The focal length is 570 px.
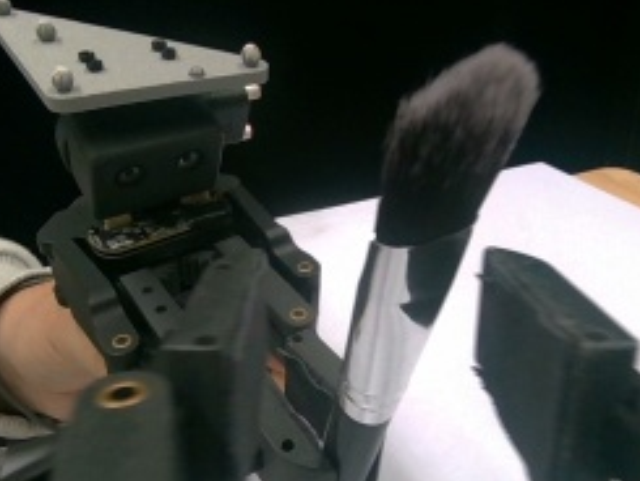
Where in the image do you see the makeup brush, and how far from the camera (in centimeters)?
(411, 267), 7.5 centimeters

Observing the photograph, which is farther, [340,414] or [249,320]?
[340,414]

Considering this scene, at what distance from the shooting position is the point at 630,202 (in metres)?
0.541

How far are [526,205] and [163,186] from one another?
398 mm

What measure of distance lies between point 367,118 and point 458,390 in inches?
34.26

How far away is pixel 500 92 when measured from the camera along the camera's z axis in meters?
0.059

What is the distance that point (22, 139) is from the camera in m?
0.851

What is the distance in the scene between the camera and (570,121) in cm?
137.5

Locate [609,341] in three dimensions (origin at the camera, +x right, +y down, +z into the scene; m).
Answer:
(0.035, 0.012, 0.068)

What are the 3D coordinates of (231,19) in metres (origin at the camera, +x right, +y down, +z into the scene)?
(-0.142, -0.354, 0.920)

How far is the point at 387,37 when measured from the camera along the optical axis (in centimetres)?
106.9

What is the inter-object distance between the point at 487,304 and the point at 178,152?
0.417 ft

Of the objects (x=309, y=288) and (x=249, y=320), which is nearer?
(x=249, y=320)

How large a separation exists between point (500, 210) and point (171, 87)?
39.7 cm

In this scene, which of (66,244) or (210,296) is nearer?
(210,296)

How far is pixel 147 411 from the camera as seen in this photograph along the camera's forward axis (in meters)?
0.062

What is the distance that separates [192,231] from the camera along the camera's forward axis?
0.194m

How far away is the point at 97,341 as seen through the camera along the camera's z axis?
0.156m
